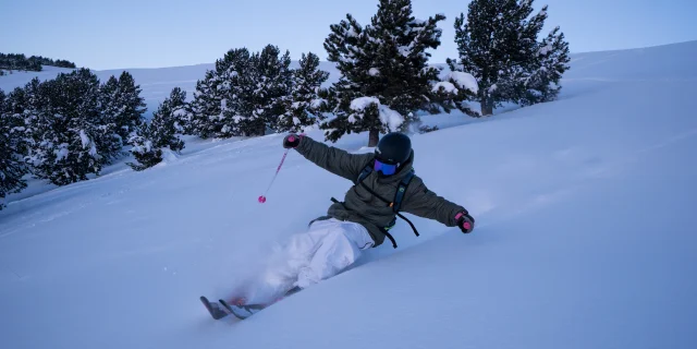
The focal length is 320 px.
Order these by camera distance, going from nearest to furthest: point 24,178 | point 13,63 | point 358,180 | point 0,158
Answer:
1. point 358,180
2. point 0,158
3. point 24,178
4. point 13,63

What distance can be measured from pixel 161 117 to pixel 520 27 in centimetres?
2408

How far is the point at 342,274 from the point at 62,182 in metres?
30.6

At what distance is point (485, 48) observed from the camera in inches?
692

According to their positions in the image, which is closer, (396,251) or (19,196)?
(396,251)

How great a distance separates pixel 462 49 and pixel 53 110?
29.9 meters

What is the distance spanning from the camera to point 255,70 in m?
27.4

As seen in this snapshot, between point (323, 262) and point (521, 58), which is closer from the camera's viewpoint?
point (323, 262)

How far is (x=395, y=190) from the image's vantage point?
11.0ft

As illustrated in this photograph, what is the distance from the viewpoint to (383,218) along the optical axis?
137 inches

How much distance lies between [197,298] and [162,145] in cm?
2370

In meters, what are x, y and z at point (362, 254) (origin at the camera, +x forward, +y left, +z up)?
(3.47, -0.15, -0.87)

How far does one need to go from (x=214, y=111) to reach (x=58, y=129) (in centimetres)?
1174

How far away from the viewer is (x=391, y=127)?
1048cm

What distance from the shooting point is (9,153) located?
14.9 metres

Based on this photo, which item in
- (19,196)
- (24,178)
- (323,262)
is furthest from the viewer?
(24,178)

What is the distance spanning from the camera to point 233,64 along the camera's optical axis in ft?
92.2

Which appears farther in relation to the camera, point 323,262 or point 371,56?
point 371,56

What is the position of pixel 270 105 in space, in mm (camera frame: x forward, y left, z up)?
(27172, 6620, 5879)

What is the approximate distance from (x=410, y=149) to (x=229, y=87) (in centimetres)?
2861

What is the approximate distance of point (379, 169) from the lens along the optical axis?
3283 millimetres

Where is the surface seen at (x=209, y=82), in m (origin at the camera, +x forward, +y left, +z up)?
(31.20, 13.56, 8.98)

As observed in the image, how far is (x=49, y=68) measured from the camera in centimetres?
6366
